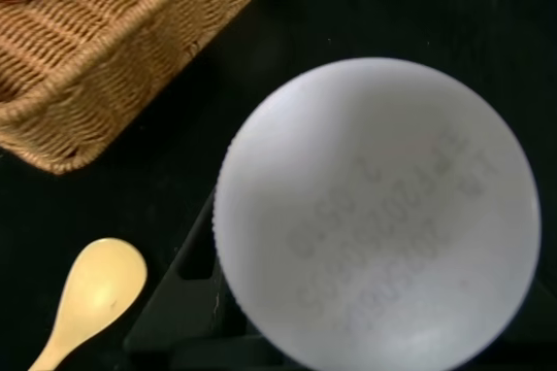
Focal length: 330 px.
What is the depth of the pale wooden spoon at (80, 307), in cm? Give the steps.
Physical size ≈ 3.2 cm
Endpoints: (61, 297), (112, 323)
Size in pixels = √((112 - 61)² + (323 - 297)²) = 57 px
Distance = focal length · physical size / size in pixels = 330 · 3.2 / 57 = 18.5 cm
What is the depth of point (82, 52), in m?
0.166
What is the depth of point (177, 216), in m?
0.214
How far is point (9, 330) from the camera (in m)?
0.180
